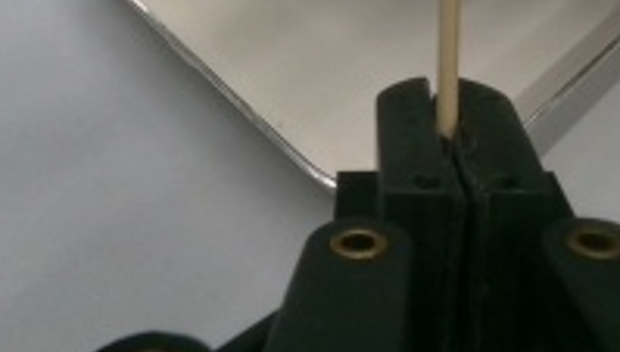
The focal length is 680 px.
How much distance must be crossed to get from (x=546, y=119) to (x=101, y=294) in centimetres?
12.5

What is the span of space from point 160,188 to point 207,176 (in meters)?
0.012

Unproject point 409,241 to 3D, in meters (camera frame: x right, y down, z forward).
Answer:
(0.011, 0.007, 0.072)

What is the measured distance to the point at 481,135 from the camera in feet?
0.289

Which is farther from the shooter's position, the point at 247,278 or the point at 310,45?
the point at 310,45

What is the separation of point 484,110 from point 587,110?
116 millimetres

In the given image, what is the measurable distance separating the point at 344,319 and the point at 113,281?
4.40 inches

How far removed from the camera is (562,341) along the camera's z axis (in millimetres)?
64

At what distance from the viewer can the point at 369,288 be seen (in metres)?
0.066

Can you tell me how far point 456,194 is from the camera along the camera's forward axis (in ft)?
0.260

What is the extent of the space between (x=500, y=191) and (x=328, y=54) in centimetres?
12.9

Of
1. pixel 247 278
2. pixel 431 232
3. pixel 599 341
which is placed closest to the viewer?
pixel 599 341

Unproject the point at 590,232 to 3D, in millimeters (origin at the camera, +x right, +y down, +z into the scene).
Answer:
(30, 6, 70)

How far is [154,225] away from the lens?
0.559 feet

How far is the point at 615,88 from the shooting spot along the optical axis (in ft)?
0.654

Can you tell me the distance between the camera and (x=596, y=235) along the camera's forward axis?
2.76 inches

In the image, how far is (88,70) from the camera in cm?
19.4

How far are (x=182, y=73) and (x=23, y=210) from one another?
0.180 ft

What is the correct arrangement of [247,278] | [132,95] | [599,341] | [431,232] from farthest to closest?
[132,95] → [247,278] → [431,232] → [599,341]

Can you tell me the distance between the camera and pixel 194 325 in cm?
15.8

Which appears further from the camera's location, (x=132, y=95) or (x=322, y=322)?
(x=132, y=95)

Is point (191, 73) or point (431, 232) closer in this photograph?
point (431, 232)

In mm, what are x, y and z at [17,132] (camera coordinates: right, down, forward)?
(-76, -12, 183)
